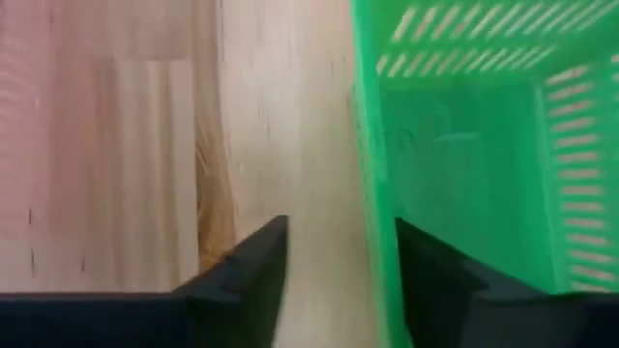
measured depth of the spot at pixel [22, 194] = 11.6 centimeters
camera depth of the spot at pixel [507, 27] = 10.7 centimeters
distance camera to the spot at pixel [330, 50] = 13.4 centimeters
